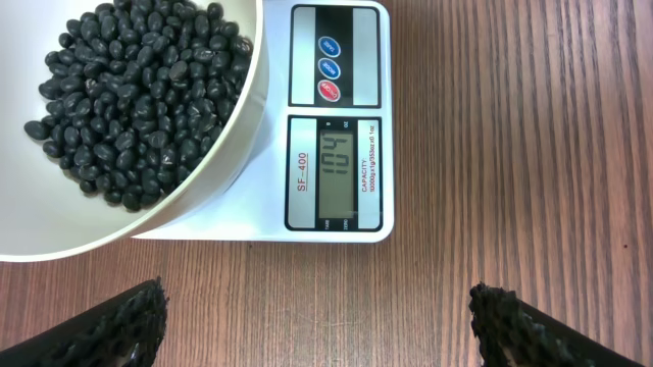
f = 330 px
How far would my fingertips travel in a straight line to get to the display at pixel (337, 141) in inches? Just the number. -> 4.6
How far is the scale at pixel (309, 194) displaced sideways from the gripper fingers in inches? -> 0.4 left
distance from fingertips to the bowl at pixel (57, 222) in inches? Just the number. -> 5.7
